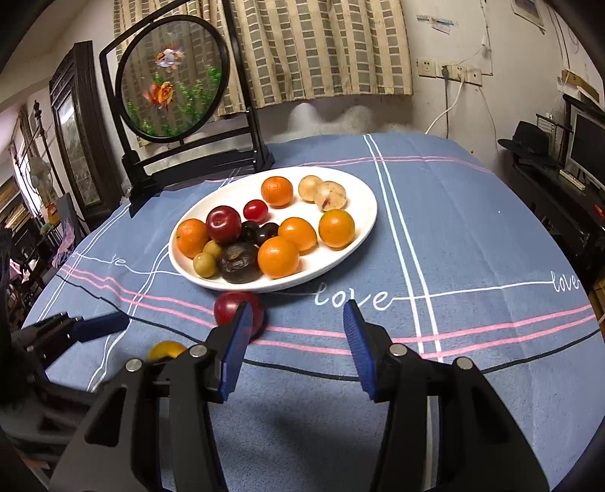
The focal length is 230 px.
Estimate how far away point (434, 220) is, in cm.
23.3
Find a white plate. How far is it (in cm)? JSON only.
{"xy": [363, 212], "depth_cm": 24.9}
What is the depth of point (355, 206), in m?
0.271
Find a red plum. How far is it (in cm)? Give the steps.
Location: (224, 224)
Endpoints: (218, 206), (230, 243)
Apparent size = sqrt((230 - 218)^2 + (243 - 206)^2) = 39 px
True size ≈ 3.9 cm
Distance from the camera = focal length * true size / apparent size = 230 * 3.9 / 39 = 23.0 cm
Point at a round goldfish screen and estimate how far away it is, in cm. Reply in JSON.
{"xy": [172, 80], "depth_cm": 32.7}
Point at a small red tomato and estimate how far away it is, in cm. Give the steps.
Location: (255, 211)
Endpoints: (244, 206), (268, 215)
Apparent size = sqrt((268 - 244)^2 + (215 - 206)^2) = 26 px
True size ≈ 3.2 cm
Distance from the camera = focal length * true size / apparent size = 230 * 3.2 / 26 = 28.3 cm
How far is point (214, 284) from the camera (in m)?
0.181
